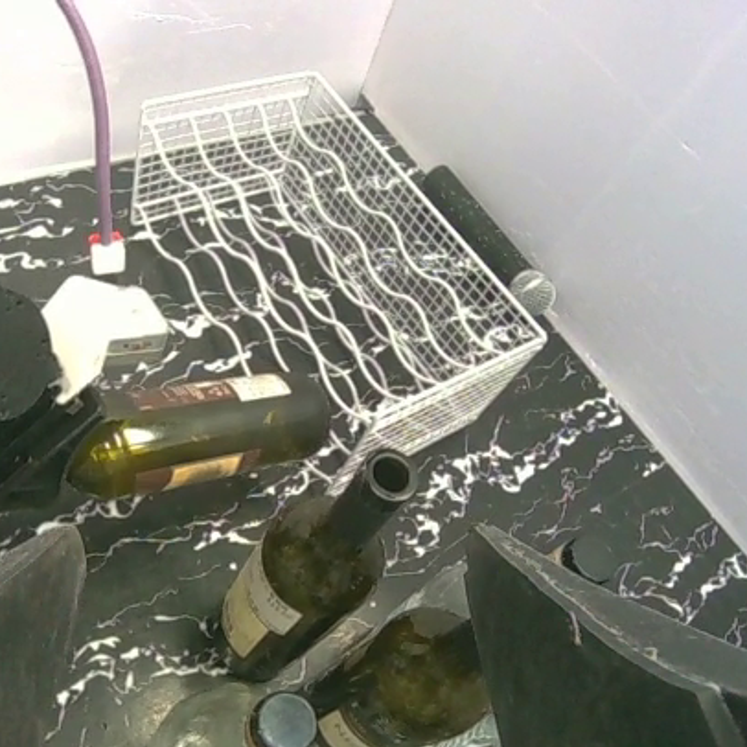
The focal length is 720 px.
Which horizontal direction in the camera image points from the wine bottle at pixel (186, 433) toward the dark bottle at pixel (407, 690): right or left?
Right.
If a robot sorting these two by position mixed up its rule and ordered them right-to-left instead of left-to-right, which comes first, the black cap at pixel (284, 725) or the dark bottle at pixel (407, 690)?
The dark bottle.
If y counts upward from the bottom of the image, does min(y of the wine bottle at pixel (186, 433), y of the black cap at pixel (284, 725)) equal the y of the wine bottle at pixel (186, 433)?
No.
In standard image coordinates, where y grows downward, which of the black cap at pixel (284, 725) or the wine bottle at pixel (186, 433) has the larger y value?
The black cap.
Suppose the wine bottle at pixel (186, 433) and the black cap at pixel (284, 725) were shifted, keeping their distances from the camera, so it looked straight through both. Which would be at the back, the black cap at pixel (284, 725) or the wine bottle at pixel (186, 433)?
The wine bottle.
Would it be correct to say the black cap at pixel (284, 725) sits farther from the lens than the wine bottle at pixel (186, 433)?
No.
